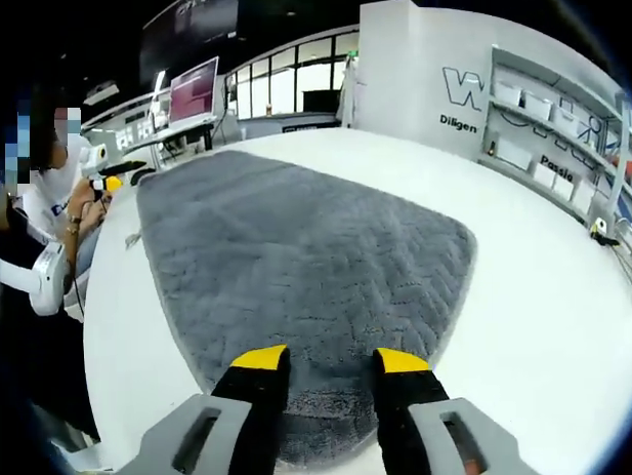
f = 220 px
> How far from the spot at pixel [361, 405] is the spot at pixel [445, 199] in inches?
They're about 14.0 in apart.
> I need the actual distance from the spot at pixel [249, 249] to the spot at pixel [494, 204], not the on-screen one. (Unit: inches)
Estimated: 18.6 in.
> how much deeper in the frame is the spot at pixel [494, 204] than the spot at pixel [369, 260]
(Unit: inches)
6.0 in farther.
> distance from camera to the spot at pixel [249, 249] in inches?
I'd say 8.1 in.
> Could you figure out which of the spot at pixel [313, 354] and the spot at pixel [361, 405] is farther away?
That's the spot at pixel [313, 354].
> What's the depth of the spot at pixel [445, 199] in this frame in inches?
It's about 13.1 in away.
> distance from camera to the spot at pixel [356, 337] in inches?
Maybe 5.2 in.
